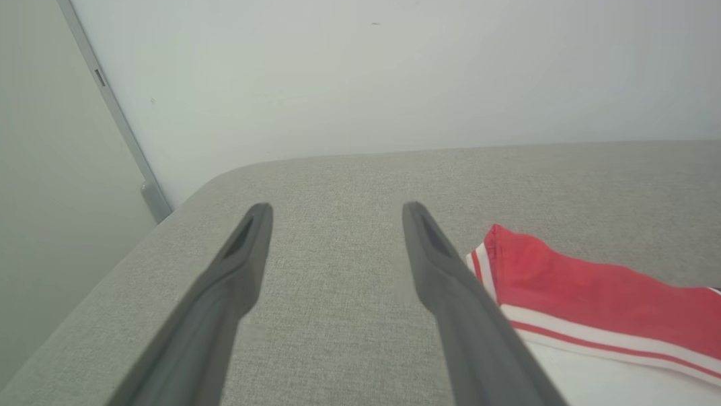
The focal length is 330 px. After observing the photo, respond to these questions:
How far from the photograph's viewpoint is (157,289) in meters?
0.308

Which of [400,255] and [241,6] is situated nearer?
[400,255]

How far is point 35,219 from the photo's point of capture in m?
0.571

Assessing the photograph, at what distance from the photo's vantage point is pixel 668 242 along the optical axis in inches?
10.07

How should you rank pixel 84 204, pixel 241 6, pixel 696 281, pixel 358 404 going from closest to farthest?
1. pixel 358 404
2. pixel 696 281
3. pixel 241 6
4. pixel 84 204

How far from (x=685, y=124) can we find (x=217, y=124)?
0.916 m

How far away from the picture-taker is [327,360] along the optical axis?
0.727 ft

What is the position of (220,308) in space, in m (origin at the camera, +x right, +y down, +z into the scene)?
(-0.031, 0.023, 0.072)

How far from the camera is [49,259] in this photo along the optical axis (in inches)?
23.44

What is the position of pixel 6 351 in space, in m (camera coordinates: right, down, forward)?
(-0.611, 0.258, 0.519)

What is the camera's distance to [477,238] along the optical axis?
0.291 m

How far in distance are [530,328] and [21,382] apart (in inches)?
15.69

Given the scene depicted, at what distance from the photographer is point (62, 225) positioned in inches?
24.36

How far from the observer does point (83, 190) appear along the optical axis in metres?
0.660

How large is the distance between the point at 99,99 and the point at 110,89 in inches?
1.53

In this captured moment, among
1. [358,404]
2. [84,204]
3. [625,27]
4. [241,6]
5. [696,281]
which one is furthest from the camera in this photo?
[84,204]

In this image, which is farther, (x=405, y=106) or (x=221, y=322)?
(x=405, y=106)

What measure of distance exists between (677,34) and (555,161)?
1.209 feet

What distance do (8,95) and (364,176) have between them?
2.124 feet

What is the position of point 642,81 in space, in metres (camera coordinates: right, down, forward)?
(0.478, -0.206, 0.539)

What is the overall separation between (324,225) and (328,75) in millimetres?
390

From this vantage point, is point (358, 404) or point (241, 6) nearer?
point (358, 404)

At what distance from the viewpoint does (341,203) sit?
0.375 metres
